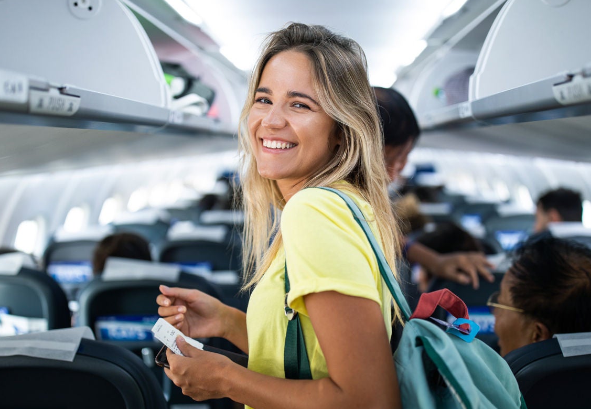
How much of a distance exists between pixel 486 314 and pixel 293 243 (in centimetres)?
183

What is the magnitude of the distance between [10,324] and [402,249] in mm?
1984

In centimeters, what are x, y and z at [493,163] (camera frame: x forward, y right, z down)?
(1452, 505, -104)

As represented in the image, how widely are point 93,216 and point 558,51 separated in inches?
351

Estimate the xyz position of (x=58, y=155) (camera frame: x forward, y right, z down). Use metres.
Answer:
(3.49, -1.48, -0.31)

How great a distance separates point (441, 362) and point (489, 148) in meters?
4.92

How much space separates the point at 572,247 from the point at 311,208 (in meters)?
1.24

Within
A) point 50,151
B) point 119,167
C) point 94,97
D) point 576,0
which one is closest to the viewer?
point 94,97

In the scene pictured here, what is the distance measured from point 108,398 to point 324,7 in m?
2.59

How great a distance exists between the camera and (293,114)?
1540 mm

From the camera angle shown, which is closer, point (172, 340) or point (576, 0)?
point (172, 340)

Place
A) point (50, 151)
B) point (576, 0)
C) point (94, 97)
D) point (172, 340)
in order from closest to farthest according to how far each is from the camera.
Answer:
point (172, 340) → point (94, 97) → point (576, 0) → point (50, 151)

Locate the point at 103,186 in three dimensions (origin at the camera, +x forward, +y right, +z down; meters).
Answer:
(10.25, -3.54, -0.33)

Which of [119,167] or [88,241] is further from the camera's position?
[119,167]

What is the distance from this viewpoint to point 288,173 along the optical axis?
62.3 inches

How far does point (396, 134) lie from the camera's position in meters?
2.60

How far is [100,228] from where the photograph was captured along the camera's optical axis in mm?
6140

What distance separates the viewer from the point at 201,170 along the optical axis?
57.9 ft

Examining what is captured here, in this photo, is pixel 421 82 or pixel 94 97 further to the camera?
pixel 421 82

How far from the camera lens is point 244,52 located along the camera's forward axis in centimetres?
437

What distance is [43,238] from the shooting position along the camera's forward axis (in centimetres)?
759

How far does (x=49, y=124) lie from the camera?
1.87 m

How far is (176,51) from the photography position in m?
4.31
